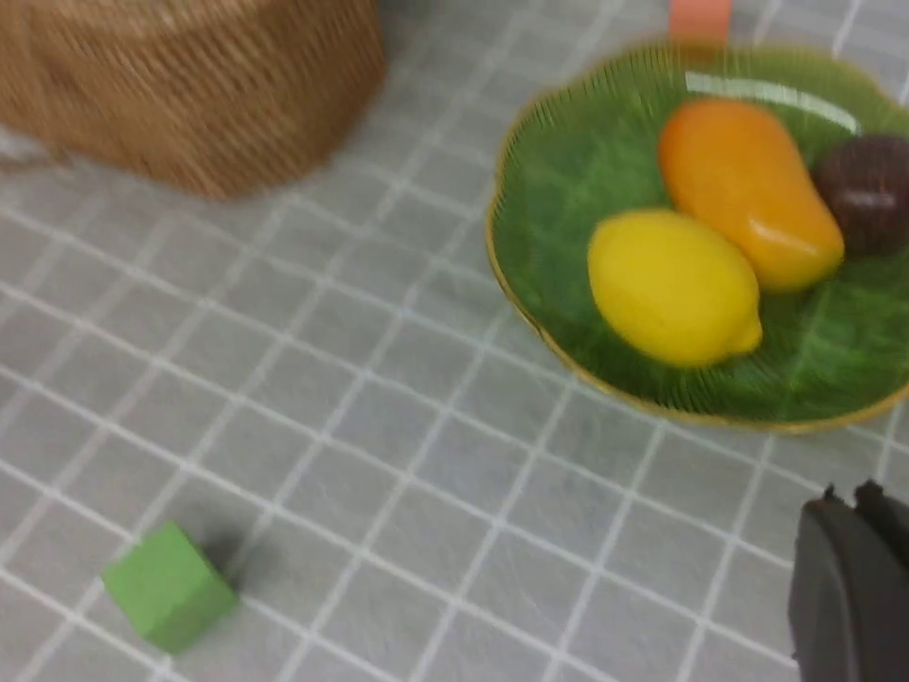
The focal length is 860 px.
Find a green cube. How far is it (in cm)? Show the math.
Pixel: (168, 588)
Opposite edges: (132, 549), (202, 632)
Span in the image = sqrt((202 - 132)**2 + (632 - 549)**2) = 109 px
Actual span ~ 4.5 cm
Depth = focal length * actual span / span in the image = 860 * 4.5 / 109 = 35.5 cm
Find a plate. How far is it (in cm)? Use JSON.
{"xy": [862, 334], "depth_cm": 42.4}
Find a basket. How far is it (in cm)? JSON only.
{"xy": [201, 91], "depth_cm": 43.2}
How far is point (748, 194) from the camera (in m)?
0.400
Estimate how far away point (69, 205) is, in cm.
48.1
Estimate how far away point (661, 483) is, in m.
0.390
